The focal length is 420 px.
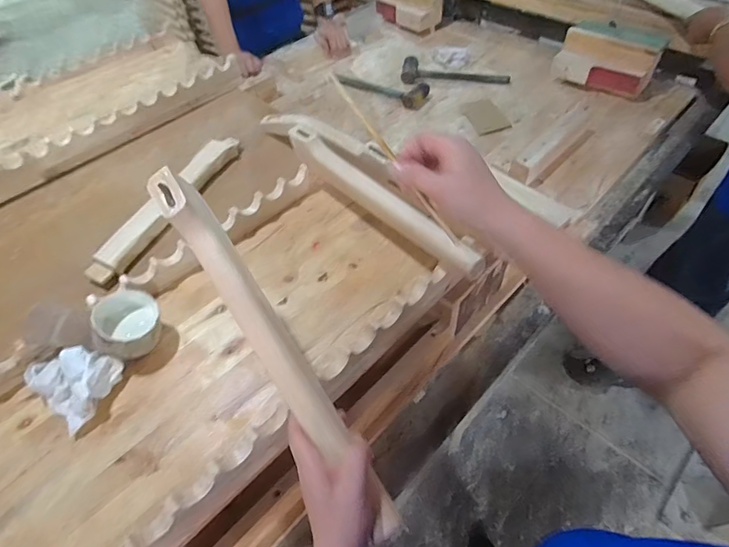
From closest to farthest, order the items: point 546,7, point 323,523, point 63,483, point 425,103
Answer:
point 323,523 < point 63,483 < point 425,103 < point 546,7

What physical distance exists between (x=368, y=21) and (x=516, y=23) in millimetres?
541

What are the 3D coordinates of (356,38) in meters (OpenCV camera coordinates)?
(-0.025, -0.808, 1.502)

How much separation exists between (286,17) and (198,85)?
71.6 centimetres

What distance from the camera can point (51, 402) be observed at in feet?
1.838

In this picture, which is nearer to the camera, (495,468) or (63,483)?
(63,483)

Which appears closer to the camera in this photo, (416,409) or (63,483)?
(63,483)

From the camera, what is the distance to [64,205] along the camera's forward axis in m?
0.893

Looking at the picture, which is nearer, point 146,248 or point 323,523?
point 323,523

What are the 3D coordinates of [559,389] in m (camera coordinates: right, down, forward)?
(0.685, 0.408, 1.455)

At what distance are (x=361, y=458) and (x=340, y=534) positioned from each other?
5.8 centimetres

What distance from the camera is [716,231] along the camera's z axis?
3.514 feet

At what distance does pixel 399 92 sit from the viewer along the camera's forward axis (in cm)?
127.0

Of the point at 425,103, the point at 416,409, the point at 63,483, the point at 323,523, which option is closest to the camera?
the point at 323,523

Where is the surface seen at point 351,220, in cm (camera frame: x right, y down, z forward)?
(-2.2, -9.0, 74.4)

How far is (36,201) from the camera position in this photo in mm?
892

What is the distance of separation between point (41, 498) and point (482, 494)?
1153mm

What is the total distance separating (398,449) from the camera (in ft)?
2.230

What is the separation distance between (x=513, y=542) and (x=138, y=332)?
1.183m

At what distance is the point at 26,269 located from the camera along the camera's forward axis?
794 millimetres

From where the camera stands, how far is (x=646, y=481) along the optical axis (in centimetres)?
123.3

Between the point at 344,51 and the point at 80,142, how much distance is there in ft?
2.971

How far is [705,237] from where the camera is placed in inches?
43.22
